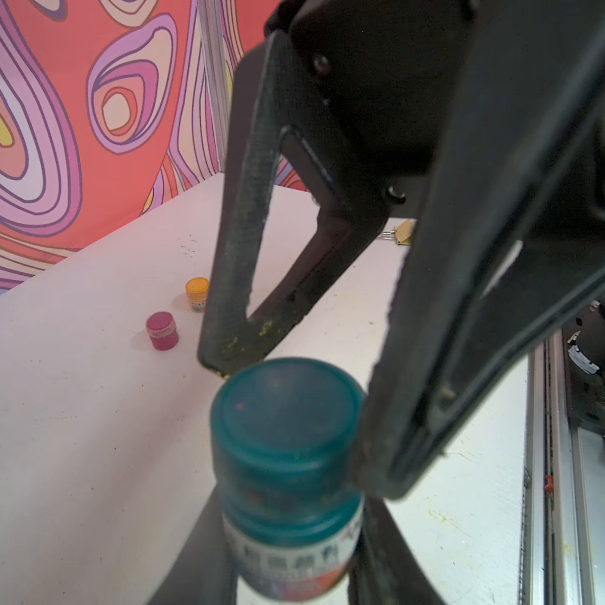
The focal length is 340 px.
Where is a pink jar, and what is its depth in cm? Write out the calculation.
Position in the image: (161, 331)
Endpoints: (157, 312), (167, 350)
Size in pixels = √((167 - 157)² + (350 - 312)²) = 39 px
Actual size ≈ 4.6 cm
Depth = focal length × actual size / size in pixels = 340 × 4.6 / 39 = 40.1 cm
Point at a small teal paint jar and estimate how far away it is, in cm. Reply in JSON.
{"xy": [290, 550], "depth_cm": 6.0}
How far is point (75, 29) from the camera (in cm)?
53.2
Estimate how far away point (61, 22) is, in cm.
51.3
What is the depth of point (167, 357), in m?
0.417
